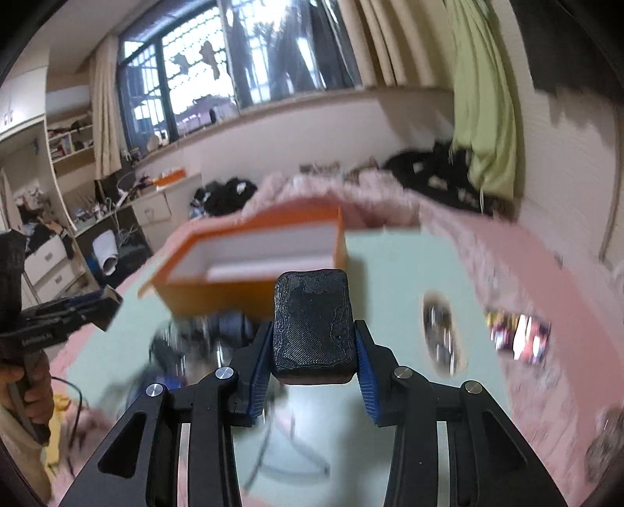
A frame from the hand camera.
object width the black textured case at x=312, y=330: 4 centimeters
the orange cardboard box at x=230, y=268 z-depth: 37 centimeters
